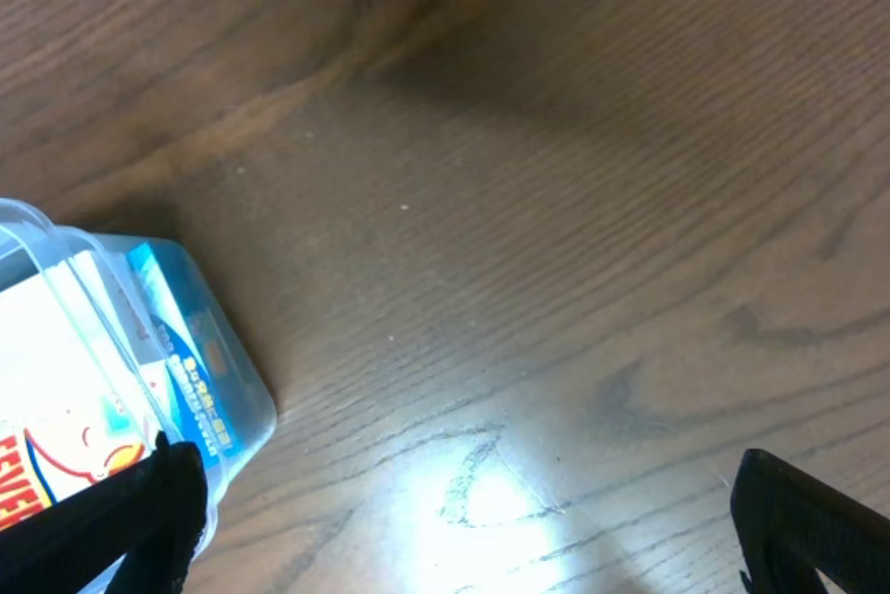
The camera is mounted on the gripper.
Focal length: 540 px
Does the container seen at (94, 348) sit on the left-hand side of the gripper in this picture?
yes
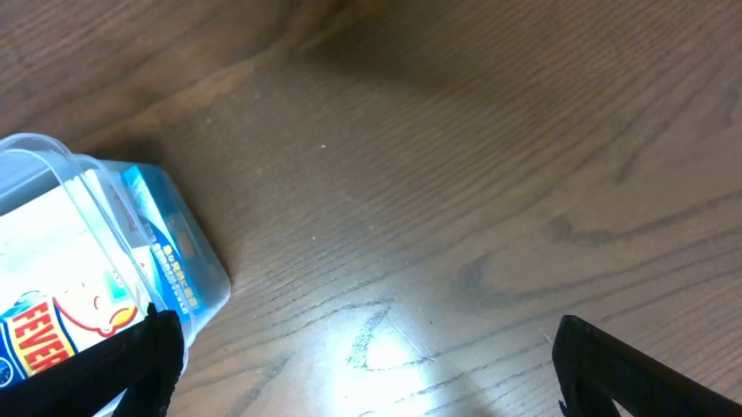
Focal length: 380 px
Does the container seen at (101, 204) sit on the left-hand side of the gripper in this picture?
yes
